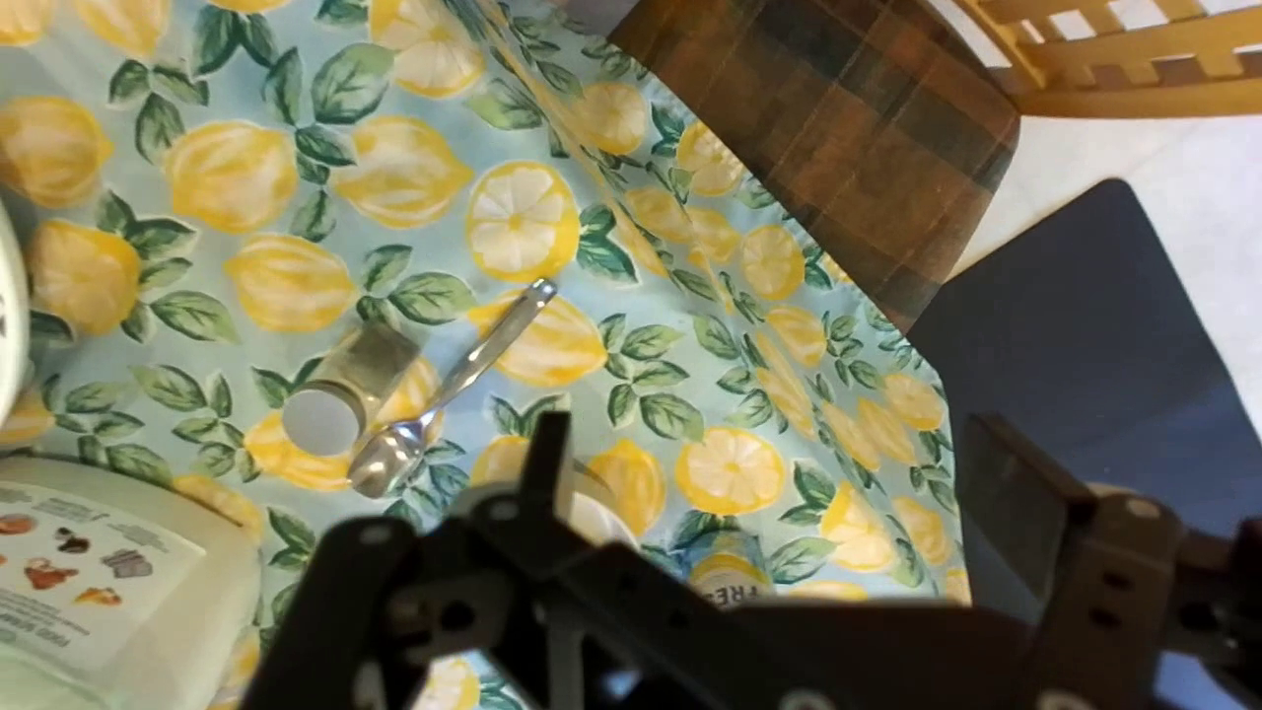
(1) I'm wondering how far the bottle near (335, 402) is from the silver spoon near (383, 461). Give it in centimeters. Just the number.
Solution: 11.5
